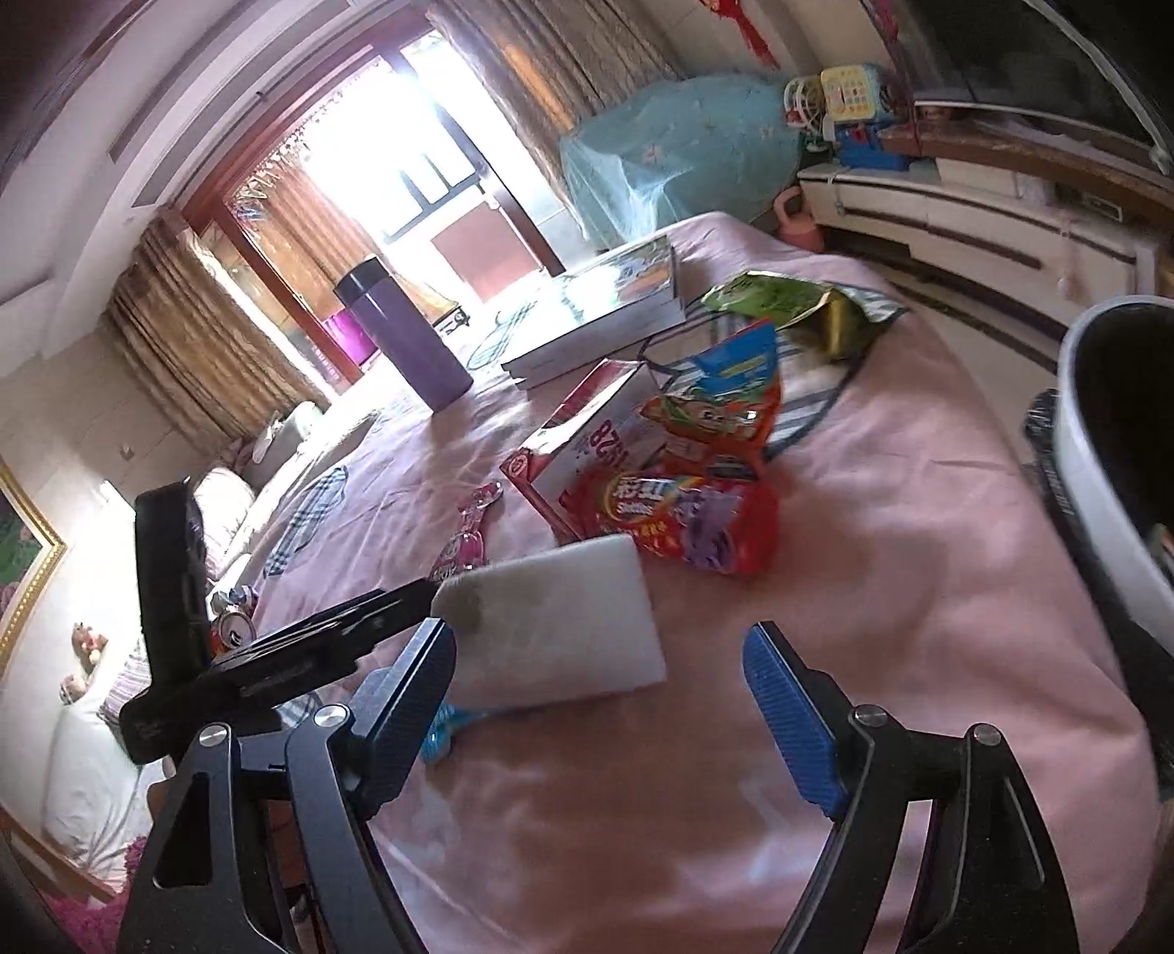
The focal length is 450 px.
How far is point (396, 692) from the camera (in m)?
0.082
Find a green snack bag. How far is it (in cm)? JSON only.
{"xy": [793, 301], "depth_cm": 21.1}
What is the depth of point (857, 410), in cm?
17.2
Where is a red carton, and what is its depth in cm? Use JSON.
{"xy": [579, 440], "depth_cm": 20.5}
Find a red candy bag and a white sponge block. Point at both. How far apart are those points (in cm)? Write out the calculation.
Red candy bag: at (682, 517), depth ≈ 16.1 cm
White sponge block: at (558, 620), depth ≈ 14.2 cm
Difference across the image ≈ 5.4 cm
Depth difference = 16.1 − 14.2 = 1.9 cm
Total distance = √(difference across the image² + depth difference²) = √(5.4² + 1.9²) = 5.7 cm
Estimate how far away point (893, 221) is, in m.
0.846
